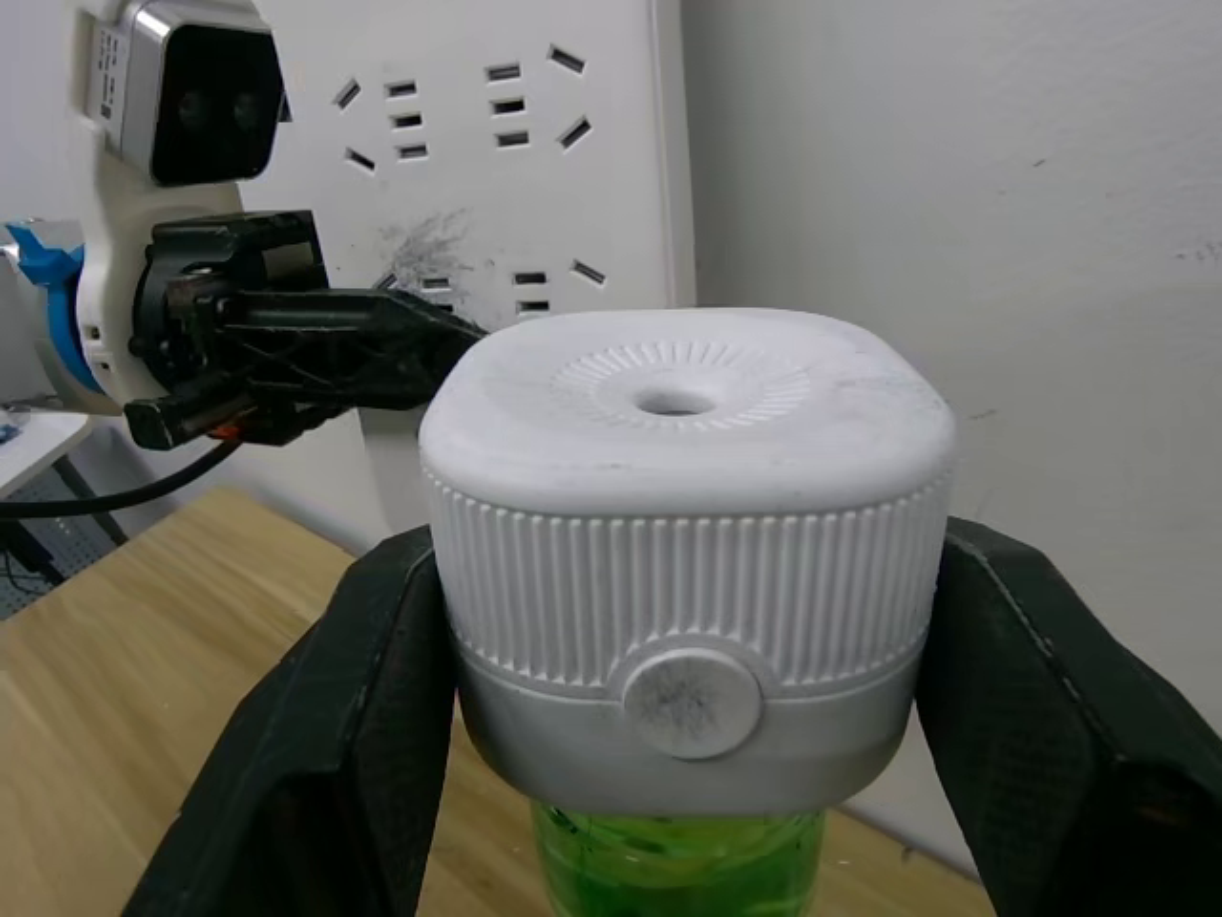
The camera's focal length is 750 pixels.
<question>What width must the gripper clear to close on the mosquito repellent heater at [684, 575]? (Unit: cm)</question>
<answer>5.0</answer>
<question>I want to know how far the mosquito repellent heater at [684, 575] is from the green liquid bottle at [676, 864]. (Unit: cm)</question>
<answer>4.1</answer>
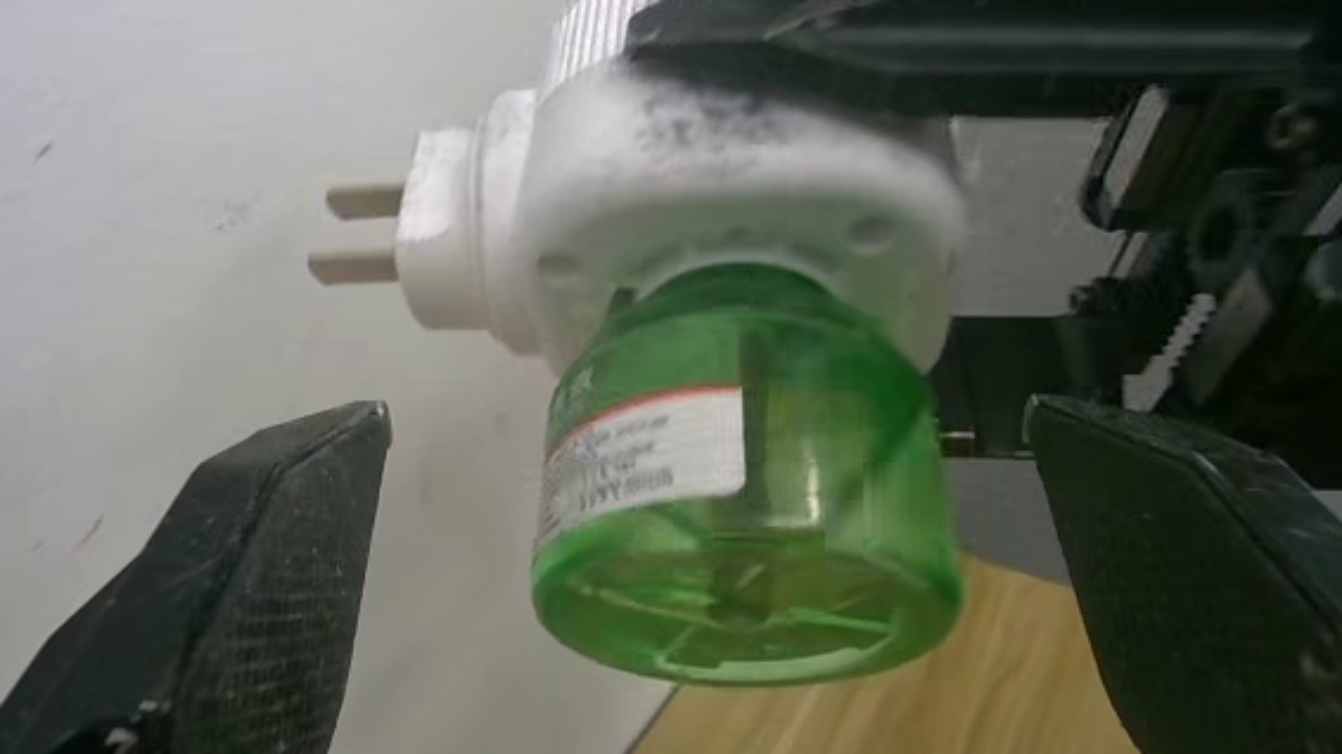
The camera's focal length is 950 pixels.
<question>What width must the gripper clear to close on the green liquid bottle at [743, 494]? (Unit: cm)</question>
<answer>3.9</answer>
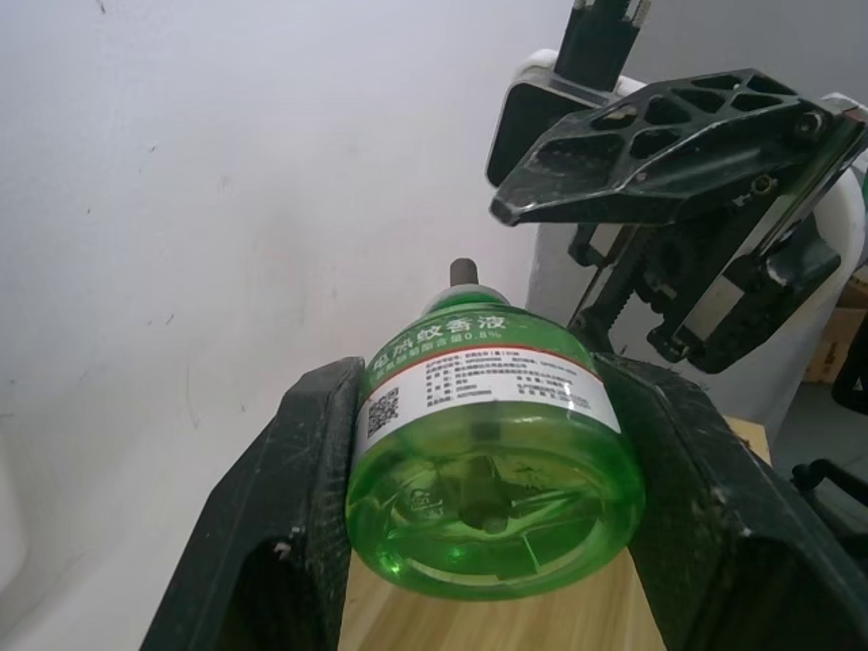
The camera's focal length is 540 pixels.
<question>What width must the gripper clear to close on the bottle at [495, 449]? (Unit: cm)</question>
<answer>4.6</answer>
